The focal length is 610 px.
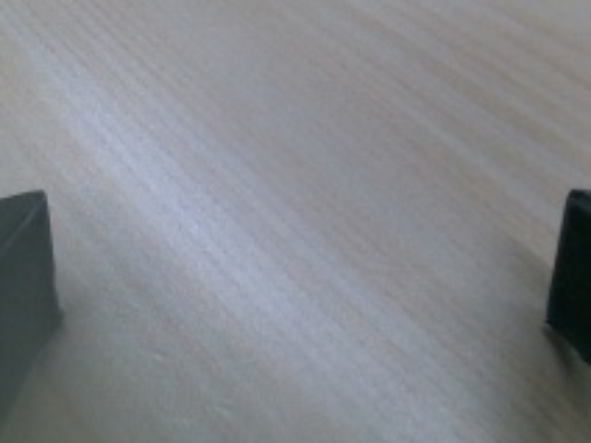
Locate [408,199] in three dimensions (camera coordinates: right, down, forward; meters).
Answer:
(0.020, -0.004, 0.113)

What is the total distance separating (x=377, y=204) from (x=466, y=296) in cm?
2.2

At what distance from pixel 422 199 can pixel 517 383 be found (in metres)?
0.03

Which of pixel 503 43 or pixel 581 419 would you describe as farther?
pixel 503 43

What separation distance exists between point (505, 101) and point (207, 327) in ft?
0.24

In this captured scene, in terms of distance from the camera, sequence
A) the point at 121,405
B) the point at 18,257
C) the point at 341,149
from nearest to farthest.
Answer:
the point at 18,257 < the point at 121,405 < the point at 341,149

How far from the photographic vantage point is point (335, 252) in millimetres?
108

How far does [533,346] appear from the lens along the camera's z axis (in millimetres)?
103

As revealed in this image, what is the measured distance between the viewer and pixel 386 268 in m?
0.11

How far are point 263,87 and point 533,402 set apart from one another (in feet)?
0.24

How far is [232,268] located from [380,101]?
46 mm

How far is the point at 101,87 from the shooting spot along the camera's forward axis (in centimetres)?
12.1

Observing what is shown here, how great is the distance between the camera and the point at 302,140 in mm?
117

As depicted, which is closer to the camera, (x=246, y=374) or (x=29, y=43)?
(x=246, y=374)

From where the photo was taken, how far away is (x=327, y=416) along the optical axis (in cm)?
9.7

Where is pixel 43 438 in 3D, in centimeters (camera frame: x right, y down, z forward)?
(-3.9, 3.4, 9.2)

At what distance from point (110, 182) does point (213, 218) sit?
2.1cm

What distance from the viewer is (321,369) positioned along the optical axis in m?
0.10

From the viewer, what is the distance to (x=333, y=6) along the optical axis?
13.3 cm

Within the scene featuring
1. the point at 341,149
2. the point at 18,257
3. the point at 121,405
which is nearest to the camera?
the point at 18,257

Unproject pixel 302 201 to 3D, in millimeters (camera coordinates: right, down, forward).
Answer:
(1, -4, 112)

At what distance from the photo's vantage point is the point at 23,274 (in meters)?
0.07
